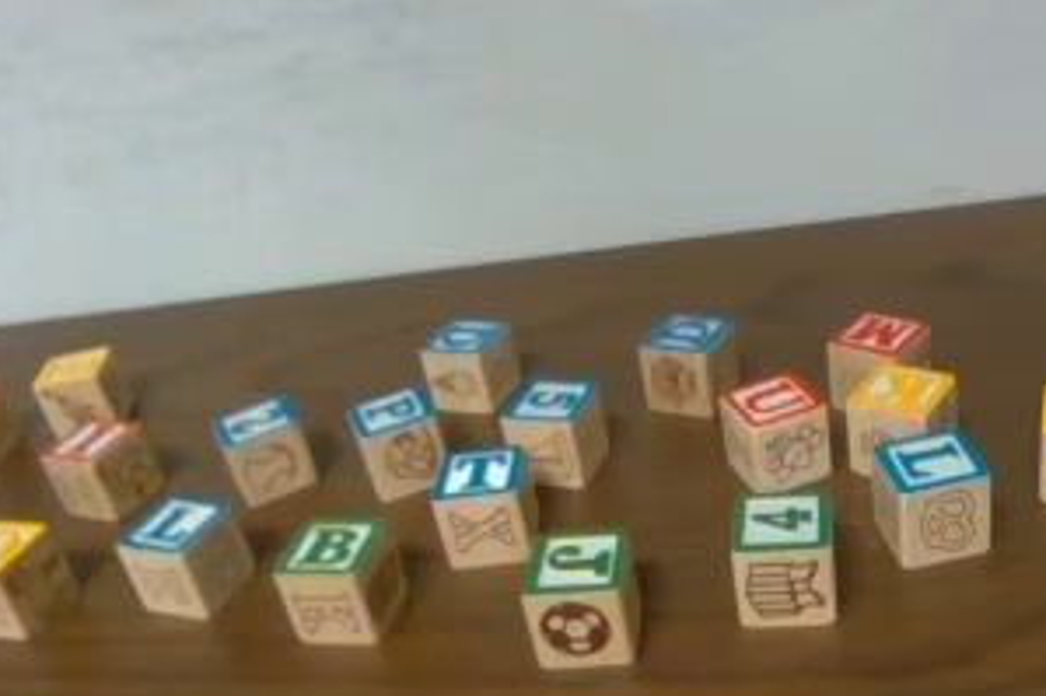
Input: Should I advise someone starting from the pale block seen at (467, 354) to search to the left in the image for the cube seen at (935, 477)?
Output: No
Input: If the photo were rotated 90 degrees clockwise, which would be further left: the cube seen at (935, 477) or the pale block seen at (467, 354)?
Output: The cube
Input: After rotating the frame by 180°, which direction from the cube seen at (935, 477), left or right, would you look to find the pale block seen at (467, 354)?
Output: Right
